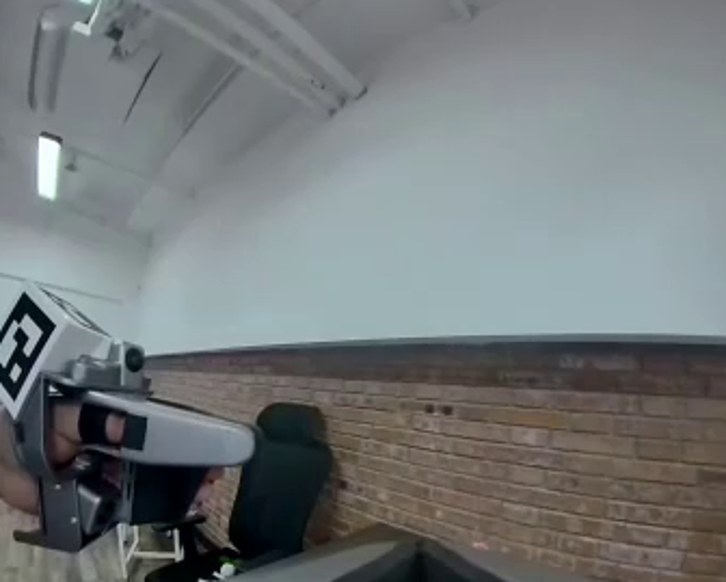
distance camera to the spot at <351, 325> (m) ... 1.2
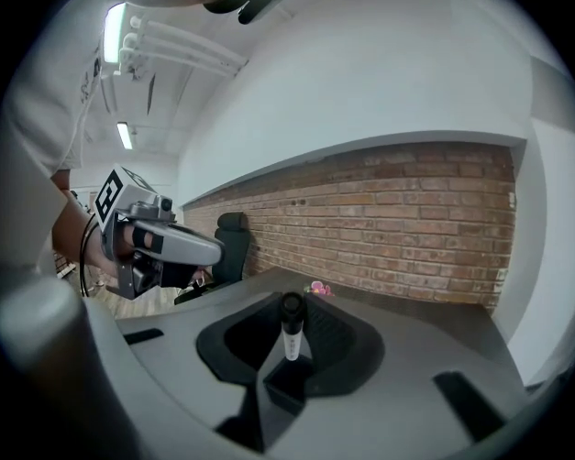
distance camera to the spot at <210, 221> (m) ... 1.9
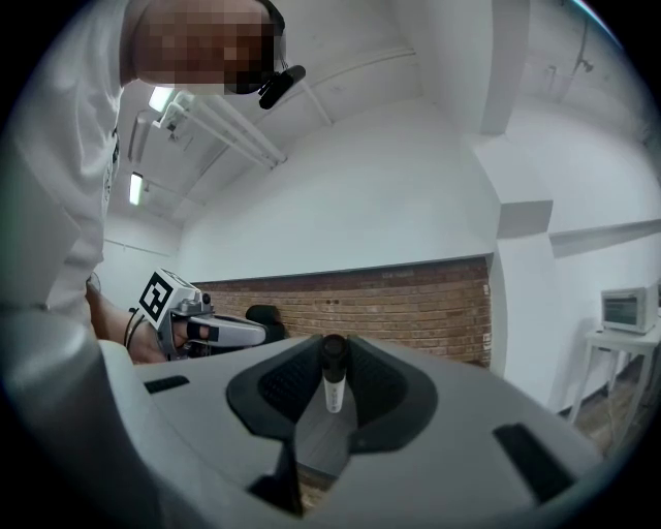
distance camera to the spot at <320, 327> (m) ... 1.2
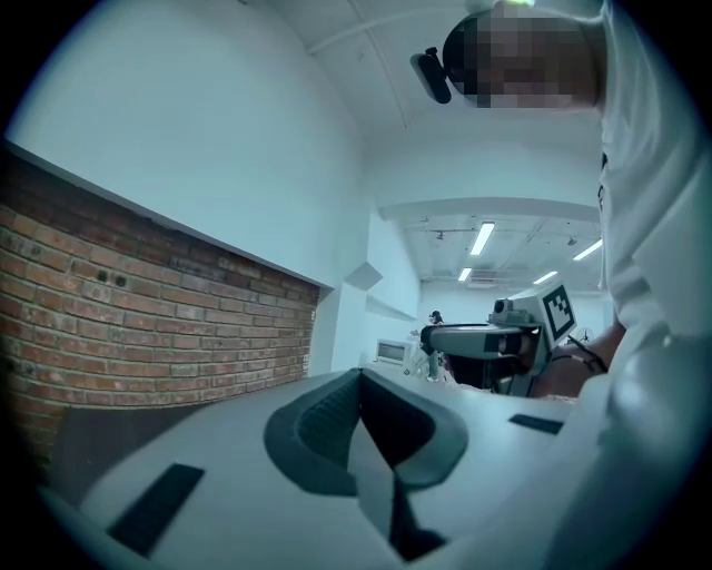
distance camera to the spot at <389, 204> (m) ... 1.3
